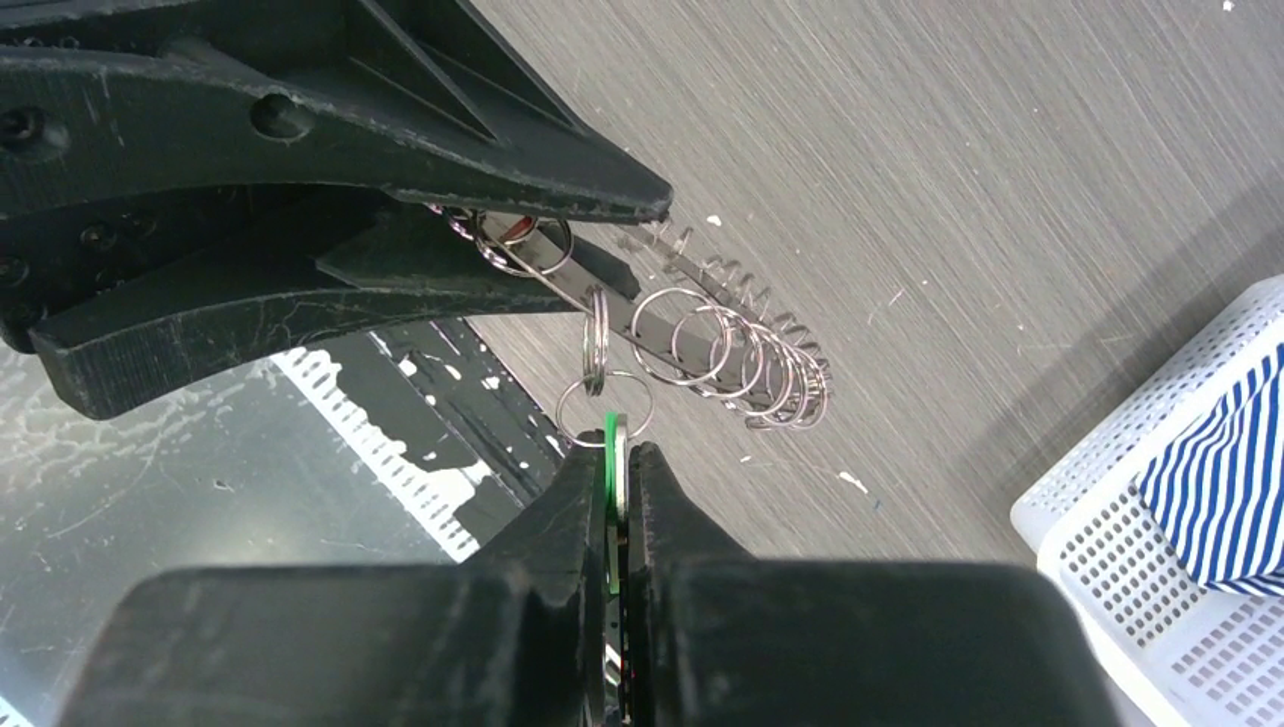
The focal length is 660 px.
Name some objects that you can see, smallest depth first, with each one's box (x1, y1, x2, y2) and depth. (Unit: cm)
- blue striped cloth: [1137, 345, 1284, 595]; 50.6 cm
- white plastic basket: [1011, 276, 1284, 727]; 53.5 cm

